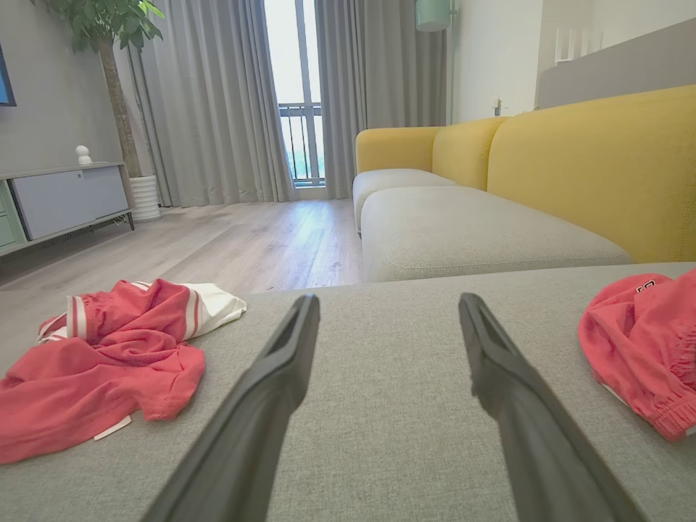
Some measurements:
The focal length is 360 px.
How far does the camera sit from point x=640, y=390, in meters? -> I'd estimate 0.219 m.
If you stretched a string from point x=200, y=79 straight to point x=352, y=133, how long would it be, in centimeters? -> Around 153.4 cm.
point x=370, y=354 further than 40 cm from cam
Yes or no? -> no
